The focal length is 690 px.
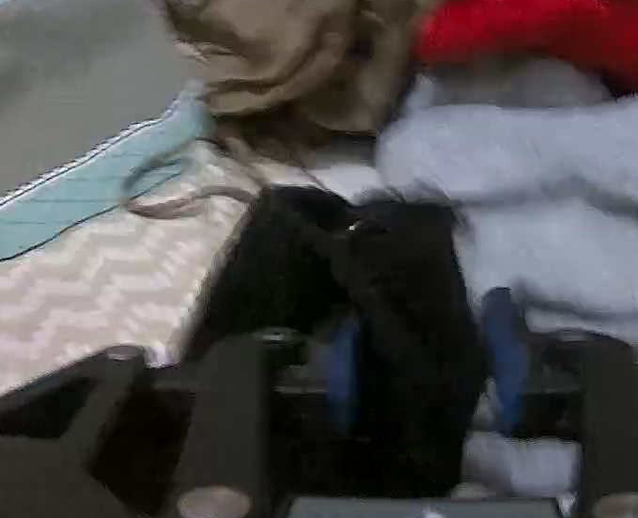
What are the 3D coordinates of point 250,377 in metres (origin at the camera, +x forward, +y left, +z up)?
(0.086, 0.009, -0.015)

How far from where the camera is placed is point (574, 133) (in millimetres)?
278

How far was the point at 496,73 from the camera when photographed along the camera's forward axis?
323 mm

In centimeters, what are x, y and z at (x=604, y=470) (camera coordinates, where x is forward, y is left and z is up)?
(6.3, -2.7, -2.2)

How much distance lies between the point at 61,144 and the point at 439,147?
0.963 feet

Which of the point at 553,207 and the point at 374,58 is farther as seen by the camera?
the point at 374,58

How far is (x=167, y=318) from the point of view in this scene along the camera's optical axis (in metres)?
0.30

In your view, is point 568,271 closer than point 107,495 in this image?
No

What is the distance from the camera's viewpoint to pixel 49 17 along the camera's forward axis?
22.33 inches

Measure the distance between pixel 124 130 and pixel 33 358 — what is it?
20.1cm

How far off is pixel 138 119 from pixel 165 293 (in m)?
0.19

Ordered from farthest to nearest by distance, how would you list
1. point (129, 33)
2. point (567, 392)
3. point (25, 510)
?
point (129, 33) > point (567, 392) > point (25, 510)

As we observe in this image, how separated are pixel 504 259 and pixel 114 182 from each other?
0.855 feet

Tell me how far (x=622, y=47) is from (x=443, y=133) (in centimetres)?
11.3

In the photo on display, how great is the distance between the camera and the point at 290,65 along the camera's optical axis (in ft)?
1.14

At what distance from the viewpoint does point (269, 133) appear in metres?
0.39

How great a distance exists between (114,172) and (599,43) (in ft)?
0.95

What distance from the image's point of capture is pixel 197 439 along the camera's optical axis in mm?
74

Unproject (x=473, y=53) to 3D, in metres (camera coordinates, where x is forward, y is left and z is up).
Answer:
(0.311, -0.071, 0.095)

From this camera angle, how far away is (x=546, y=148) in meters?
0.27

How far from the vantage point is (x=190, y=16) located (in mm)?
399

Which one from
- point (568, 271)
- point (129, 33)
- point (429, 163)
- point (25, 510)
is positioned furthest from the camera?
point (129, 33)

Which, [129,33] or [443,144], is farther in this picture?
[129,33]
